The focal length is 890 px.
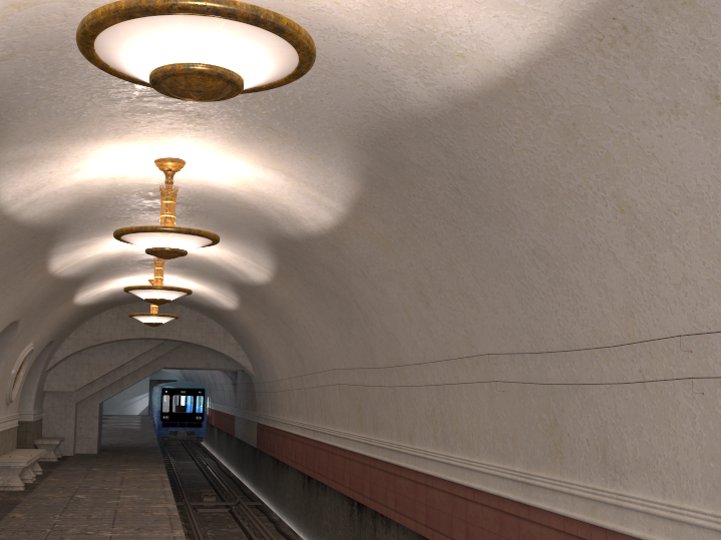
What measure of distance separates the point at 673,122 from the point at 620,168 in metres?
0.58

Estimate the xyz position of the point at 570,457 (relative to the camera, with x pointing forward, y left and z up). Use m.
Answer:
(6.41, -1.50, -1.34)

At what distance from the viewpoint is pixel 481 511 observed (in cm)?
801

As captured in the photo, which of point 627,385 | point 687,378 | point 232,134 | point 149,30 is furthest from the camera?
point 232,134

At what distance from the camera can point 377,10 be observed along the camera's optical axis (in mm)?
4812

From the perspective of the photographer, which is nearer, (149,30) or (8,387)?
(149,30)

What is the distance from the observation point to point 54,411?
75.4 ft

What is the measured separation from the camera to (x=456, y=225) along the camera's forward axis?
6.83m

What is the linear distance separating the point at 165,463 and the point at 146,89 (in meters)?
28.5

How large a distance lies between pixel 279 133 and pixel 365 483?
6.35 meters

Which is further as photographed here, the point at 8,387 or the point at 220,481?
the point at 220,481

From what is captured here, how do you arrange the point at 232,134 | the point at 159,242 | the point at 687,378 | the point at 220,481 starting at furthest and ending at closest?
the point at 220,481 > the point at 159,242 > the point at 232,134 > the point at 687,378

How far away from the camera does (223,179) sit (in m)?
9.09

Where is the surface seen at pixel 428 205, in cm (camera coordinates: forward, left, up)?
(696, -53, 50)

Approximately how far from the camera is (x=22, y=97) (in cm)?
597

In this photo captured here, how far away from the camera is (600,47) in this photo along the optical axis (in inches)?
163

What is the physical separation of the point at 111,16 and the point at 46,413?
2143 centimetres

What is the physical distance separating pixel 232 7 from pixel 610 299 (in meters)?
3.14

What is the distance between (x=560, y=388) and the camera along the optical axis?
254 inches

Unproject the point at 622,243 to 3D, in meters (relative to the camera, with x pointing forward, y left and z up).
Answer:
(5.09, -1.47, 0.14)

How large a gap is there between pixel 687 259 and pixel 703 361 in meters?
0.58

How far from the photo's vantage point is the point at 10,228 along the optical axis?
9.15m

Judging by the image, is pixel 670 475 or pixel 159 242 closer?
pixel 670 475
